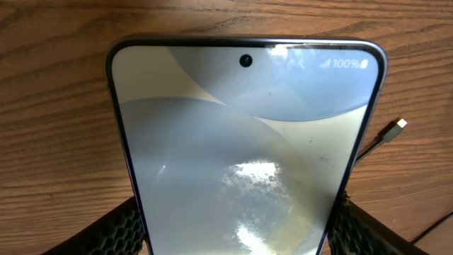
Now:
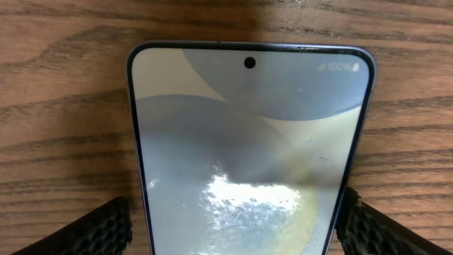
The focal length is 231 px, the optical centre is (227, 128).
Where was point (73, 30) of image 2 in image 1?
[96, 15]
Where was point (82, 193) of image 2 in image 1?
[103, 114]
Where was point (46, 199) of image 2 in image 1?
[79, 122]
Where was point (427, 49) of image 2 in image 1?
[271, 16]
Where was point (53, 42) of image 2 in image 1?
[84, 22]
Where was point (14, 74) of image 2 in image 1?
[59, 42]
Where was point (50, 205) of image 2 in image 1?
[82, 125]
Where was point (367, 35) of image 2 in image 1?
[244, 11]
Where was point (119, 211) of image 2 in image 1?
on the gripper
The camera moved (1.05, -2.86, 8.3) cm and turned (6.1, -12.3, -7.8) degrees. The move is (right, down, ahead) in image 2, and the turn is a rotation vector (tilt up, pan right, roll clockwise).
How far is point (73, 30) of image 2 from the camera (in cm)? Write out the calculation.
Match in image 1: (96, 15)
Lens distortion: small
Without the rotation = (96, 15) rotated by (-6.1, 12.3, 7.8) degrees = (172, 40)
Shift in x = 172 - 73 = 99 px
Pixels from centre = 172 - 227 = -55 px
Depth = (focal length * move right - pixels from centre * move ahead) / shift = (231 * 1.05 - (-55) * 8.3) / 99 = (242.55 - (-456.5)) / 99 = 699.05 / 99 = 7.1 cm
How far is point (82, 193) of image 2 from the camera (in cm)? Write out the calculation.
Match in image 1: (103, 114)
Lens distortion: small
Without the rotation = (103, 114) rotated by (-6.1, 12.3, 7.8) degrees = (162, 127)
Shift in x = 162 - 82 = 80 px
Pixels from centre = 162 - 227 = -65 px
Depth = (focal length * move right - pixels from centre * move ahead) / shift = (231 * 1.05 - (-65) * 8.3) / 80 = (242.55 - (-539.5)) / 80 = 782.05 / 80 = 9.8 cm
